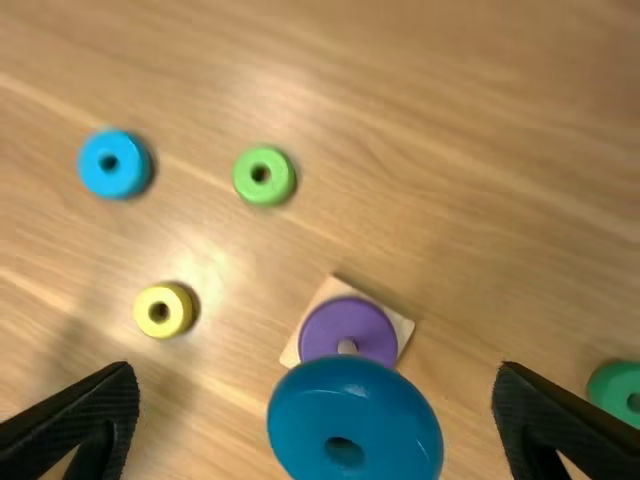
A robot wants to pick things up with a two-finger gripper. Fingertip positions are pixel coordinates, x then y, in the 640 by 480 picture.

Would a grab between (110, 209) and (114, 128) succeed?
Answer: Yes

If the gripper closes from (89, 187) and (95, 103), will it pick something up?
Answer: No

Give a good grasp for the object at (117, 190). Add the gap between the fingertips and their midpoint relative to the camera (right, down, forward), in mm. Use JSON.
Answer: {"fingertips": [[102, 208], [138, 126]], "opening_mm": 81, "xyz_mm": [-176, -68, 353]}

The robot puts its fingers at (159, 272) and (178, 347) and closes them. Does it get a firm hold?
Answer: Yes

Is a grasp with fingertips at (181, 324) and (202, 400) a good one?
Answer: No

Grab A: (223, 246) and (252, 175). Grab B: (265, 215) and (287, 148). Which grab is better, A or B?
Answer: B

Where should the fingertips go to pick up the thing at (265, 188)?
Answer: [[234, 206], [296, 151]]

